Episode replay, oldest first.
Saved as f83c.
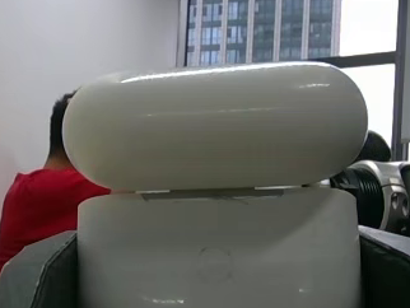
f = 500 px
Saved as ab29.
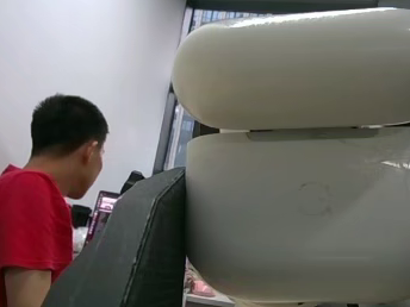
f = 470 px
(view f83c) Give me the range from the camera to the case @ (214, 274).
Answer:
Maybe 0.084 metres.
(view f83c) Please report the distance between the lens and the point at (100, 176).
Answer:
Its depth is about 0.083 metres.
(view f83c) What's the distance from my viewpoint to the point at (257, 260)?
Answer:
About 0.083 metres from the camera.
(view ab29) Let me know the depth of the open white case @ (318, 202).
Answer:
Depth: 0.085 metres.
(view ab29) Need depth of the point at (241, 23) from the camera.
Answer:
About 0.091 metres from the camera.
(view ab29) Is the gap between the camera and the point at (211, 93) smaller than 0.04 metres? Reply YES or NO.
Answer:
NO
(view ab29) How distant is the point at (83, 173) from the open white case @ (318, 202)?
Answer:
Close to 1.099 metres.
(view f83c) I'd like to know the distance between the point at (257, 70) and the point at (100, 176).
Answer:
Around 0.031 metres, point to point.
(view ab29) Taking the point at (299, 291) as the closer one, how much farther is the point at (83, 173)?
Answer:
About 1.055 metres further away.
